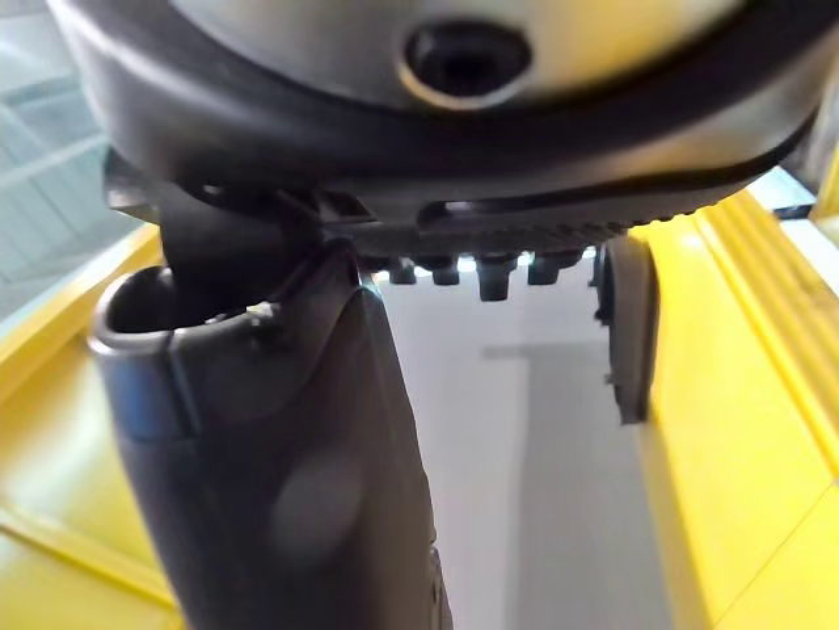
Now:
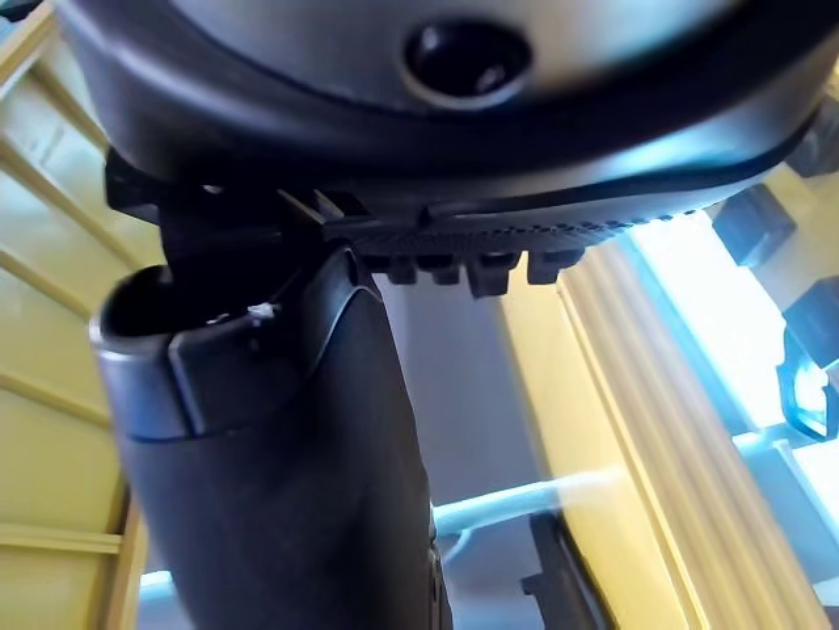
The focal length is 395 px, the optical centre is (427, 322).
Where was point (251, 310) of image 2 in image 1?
on the gripper
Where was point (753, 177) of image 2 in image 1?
on the gripper
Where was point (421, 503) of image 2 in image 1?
on the gripper
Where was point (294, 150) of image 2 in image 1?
on the gripper
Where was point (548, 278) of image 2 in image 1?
on the gripper
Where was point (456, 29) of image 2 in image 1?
on the gripper
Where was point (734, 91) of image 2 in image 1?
on the gripper
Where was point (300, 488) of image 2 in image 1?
on the gripper
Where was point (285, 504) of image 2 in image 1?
on the gripper
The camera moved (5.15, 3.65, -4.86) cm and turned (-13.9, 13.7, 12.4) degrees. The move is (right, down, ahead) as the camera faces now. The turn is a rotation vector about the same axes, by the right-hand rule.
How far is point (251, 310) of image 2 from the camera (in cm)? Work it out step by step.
Same point in image 1: it moves with the camera, so can't triangulate
Estimated depth ≈ 4.7 cm
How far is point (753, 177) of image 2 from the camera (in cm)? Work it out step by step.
Same point in image 1: it moves with the camera, so can't triangulate
Estimated depth ≈ 6.0 cm
